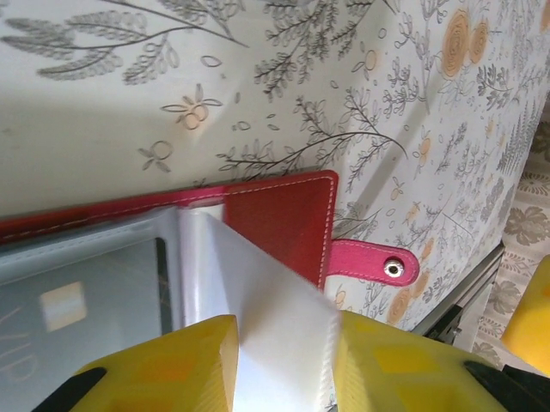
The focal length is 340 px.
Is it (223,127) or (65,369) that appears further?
(223,127)

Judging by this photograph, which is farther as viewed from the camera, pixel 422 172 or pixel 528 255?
pixel 528 255

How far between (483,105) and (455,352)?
281 mm

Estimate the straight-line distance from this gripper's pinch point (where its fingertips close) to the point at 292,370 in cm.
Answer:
1.7

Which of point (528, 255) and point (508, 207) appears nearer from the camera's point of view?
point (508, 207)

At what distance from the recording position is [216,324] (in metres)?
0.083

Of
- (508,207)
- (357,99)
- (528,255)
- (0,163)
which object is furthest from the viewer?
(528,255)

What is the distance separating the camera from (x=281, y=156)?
0.438 ft

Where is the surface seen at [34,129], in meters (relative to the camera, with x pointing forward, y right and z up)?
(0.076, -0.056, 0.018)

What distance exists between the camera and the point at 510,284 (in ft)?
1.898

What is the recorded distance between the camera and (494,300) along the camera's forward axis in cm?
60.0

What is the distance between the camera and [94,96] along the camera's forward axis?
3.23 inches

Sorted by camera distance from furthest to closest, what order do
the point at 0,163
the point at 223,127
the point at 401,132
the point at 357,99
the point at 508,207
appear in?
the point at 508,207
the point at 401,132
the point at 357,99
the point at 223,127
the point at 0,163

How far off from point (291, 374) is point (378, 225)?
149mm

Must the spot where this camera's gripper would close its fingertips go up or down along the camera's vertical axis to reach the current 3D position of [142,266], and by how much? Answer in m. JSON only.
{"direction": "up", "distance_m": 0.018}

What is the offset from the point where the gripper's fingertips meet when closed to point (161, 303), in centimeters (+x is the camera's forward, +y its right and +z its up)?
(0.6, -3.7, 0.5)

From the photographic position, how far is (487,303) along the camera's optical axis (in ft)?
2.000

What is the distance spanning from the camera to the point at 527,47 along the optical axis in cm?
32.2

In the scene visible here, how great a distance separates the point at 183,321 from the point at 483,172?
0.345 m

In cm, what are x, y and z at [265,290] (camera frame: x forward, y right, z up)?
(8.1, -0.3, -2.0)

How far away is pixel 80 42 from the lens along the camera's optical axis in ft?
0.252

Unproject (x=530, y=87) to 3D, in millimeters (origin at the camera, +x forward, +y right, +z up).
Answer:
(375, 286, 135)

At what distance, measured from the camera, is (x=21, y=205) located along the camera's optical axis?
0.078 meters

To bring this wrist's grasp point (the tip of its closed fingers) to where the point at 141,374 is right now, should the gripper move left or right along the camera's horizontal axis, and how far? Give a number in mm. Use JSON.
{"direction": "left", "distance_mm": 28}

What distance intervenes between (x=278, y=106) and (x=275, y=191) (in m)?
0.032

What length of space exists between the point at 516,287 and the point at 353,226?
0.544 metres
